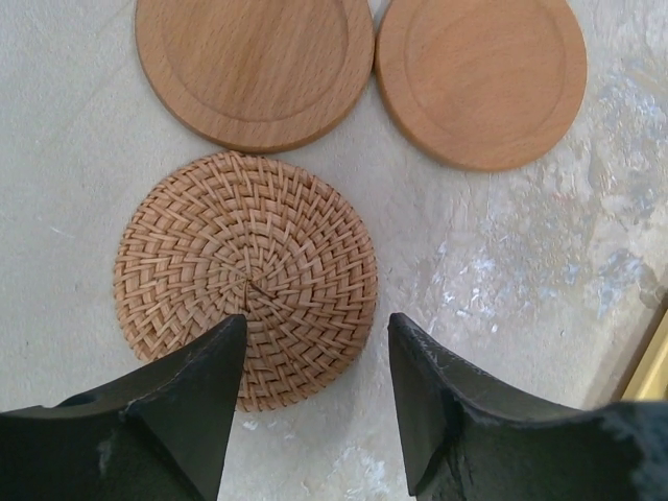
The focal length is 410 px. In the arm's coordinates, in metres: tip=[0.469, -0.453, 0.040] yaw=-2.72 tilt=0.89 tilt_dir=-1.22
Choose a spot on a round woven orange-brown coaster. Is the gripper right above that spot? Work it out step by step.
Round woven orange-brown coaster: pixel (240, 234)
Spot straight below the gripper: (315, 319)
Gap right in the picture ≈ -0.029 m
Gap up in the picture ≈ 0.034 m
Picture right, in the arm's axes = (cos(yaw), sin(yaw)) = (cos(-2.72), sin(-2.72)) = (-0.912, -0.409)
Picture up, in the arm's axes = (-sin(yaw), cos(yaw)) = (0.409, -0.912)
Move = gap right × picture right + gap up × picture up = -0.029 × (-0.912, -0.409) + 0.034 × (0.409, -0.912) = (0.040, -0.019) m
Goal = tip + move = (0.469, -0.453) + (0.040, -0.019) = (0.509, -0.472) m
Distance to move = √(0.040² + (-0.019)²) = 0.044 m
Lined up (within 0.02 m)? 0.044 ≥ 0.02, so no
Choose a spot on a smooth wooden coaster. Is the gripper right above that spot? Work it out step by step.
Smooth wooden coaster: pixel (261, 75)
Spot straight below the gripper: (315, 319)
Gap right in the picture ≈ -0.021 m
Gap up in the picture ≈ 0.094 m
Picture right, in the arm's axes = (cos(yaw), sin(yaw)) = (cos(-2.72), sin(-2.72)) = (-0.912, -0.409)
Picture up, in the arm's axes = (-sin(yaw), cos(yaw)) = (0.409, -0.912)
Move = gap right × picture right + gap up × picture up = -0.021 × (-0.912, -0.409) + 0.094 × (0.409, -0.912) = (0.058, -0.077) m
Goal = tip + move = (0.469, -0.453) + (0.058, -0.077) = (0.527, -0.530) m
Distance to move = √(0.058² + (-0.077)²) = 0.096 m
Lined up (within 0.02 m)? 0.096 ≥ 0.02, so no
